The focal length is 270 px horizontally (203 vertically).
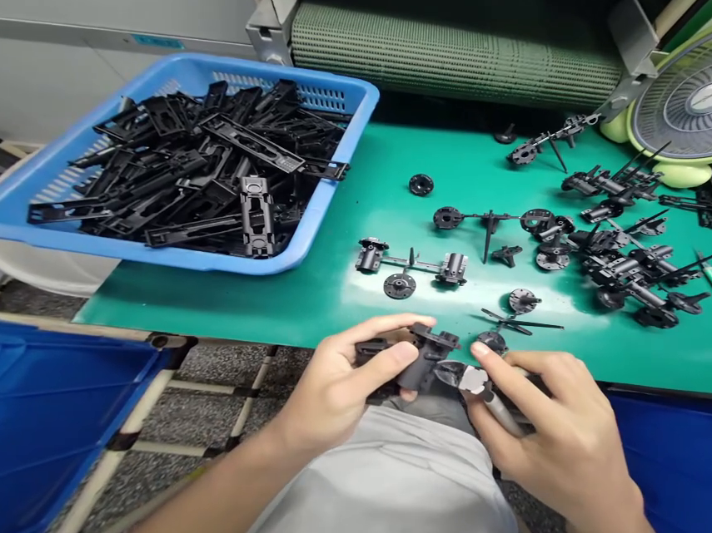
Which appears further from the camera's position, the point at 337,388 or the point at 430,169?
the point at 430,169

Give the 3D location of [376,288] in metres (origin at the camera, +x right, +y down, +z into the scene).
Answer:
(0.027, 0.034, 0.324)

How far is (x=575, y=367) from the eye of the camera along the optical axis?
149 millimetres

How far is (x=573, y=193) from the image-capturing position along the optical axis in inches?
14.10

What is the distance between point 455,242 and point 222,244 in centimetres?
26.0

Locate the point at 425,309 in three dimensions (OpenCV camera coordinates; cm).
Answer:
(8.1, 6.6, 30.4)

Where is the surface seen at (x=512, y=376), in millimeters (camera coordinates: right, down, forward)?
(92, 86, 146)

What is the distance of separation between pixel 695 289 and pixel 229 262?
55.0 centimetres

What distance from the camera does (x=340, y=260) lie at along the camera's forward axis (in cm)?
34.3

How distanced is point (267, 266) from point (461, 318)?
21.3 cm

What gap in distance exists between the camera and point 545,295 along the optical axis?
29.4cm

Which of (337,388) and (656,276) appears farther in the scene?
(656,276)

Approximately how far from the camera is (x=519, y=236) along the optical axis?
0.339 m

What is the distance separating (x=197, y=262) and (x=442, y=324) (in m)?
0.241

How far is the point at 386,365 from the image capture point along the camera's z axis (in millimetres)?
156

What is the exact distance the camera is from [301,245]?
0.239m

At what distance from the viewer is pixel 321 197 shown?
0.841 ft

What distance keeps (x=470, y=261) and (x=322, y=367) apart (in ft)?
0.793

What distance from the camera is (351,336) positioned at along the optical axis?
180 mm

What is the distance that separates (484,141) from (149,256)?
1.583 feet
